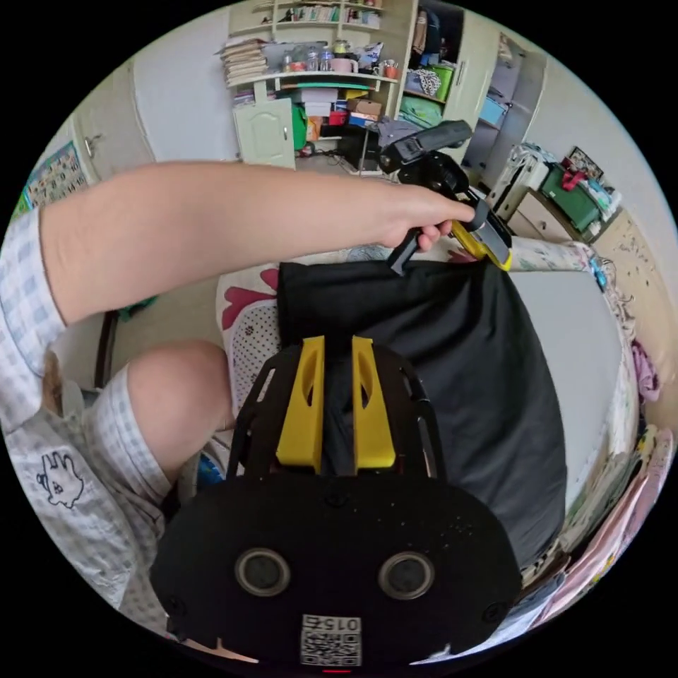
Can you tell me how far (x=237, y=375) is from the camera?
0.169 metres

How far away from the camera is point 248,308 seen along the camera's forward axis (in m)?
0.189

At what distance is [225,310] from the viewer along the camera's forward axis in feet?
0.622

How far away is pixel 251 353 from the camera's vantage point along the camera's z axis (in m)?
0.174

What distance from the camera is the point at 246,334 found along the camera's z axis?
0.180 metres
